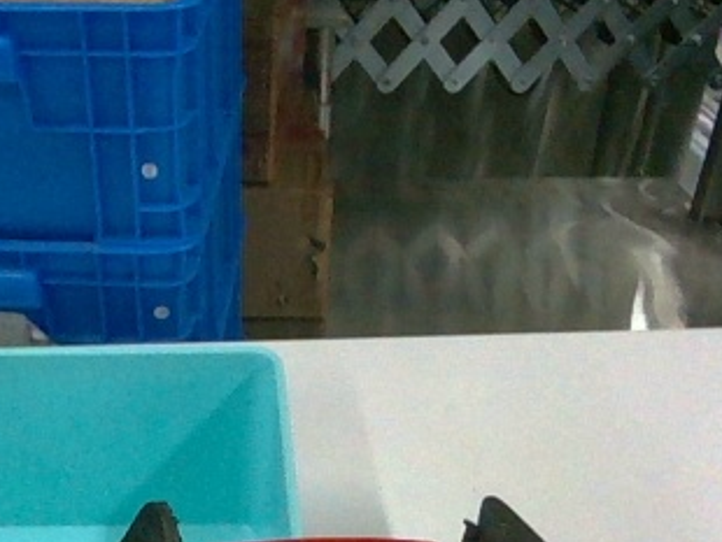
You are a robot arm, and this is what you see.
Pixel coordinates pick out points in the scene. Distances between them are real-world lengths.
The estimated distance from the point at <192, 133> to the point at <345, 443> is 9 inches.
The estimated distance from the point at <248, 277> to the point at <413, 517> is 26 inches.
The estimated distance from the point at <462, 15> to the point at <31, 96> is 41 inches.
Of the point at <413, 517> and the point at <131, 19>, the one in front from the camera's view is the point at <413, 517>.
Looking through the camera, the point at <345, 443> is about 20 inches away.
In camera coordinates, the point at <31, 96> has a depth of 22 inches.
Seen from the camera, the point at <192, 133> lies at a depth of 25 inches.
